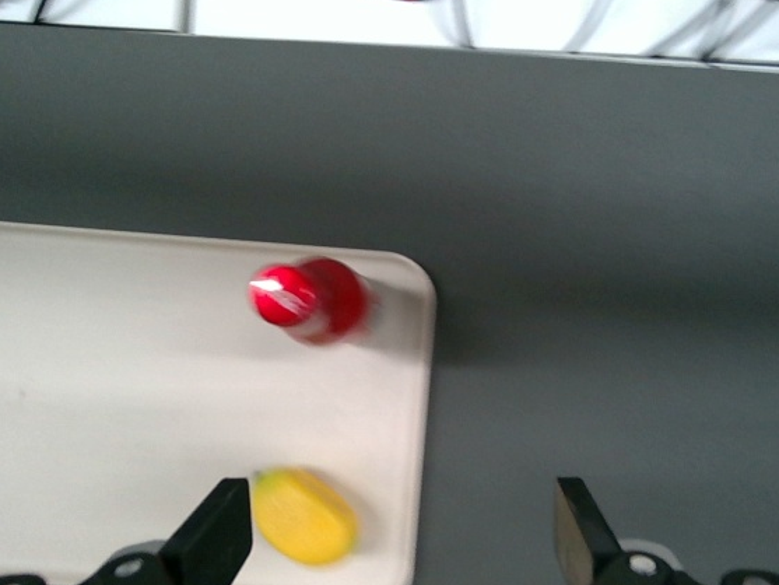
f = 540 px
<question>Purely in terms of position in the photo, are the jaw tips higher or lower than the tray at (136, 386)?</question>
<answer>The jaw tips are lower in the photo.</answer>
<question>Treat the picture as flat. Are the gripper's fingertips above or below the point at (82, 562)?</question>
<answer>In the picture, the gripper's fingertips are above the point at (82, 562).</answer>
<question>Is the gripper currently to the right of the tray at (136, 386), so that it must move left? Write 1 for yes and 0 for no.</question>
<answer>1</answer>
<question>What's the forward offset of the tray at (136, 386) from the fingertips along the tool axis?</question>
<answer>Still 24.5 centimeters.</answer>
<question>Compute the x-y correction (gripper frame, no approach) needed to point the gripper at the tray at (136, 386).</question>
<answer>You'd move 21.3 centimeters left and 4.1 centimeters down.</answer>
